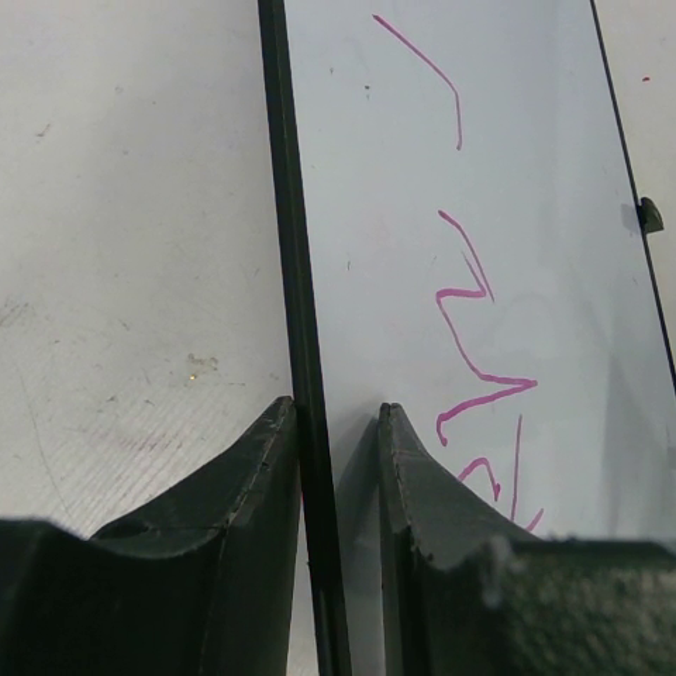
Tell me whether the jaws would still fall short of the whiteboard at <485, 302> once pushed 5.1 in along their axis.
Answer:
no
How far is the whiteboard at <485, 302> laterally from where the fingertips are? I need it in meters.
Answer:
0.046 m to the right
